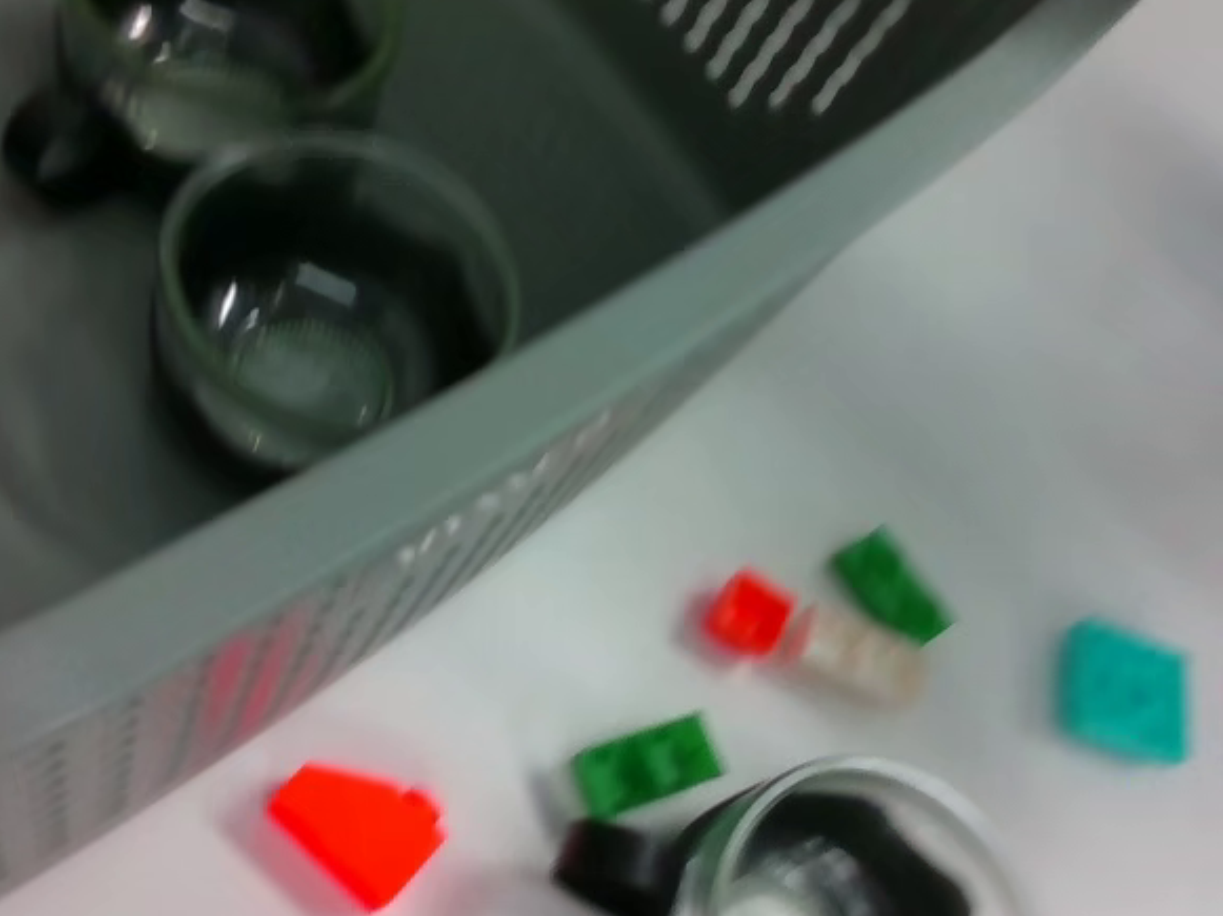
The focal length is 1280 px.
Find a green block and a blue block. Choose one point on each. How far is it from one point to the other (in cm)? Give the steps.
Green block: at (649, 765), depth ≈ 28.9 cm
Blue block: at (1123, 685), depth ≈ 34.0 cm
Offset across the image ≈ 12.9 cm
Depth offset = 34.0 − 28.9 = 5.1 cm
Straight-line distance = √(offset across the image² + depth offset²) = √(12.9² + 5.1²) = 13.9 cm
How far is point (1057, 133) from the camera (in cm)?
44.9
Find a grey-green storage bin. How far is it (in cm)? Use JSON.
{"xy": [678, 144], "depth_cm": 37.7}
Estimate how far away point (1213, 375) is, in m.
0.421
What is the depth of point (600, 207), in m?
0.365
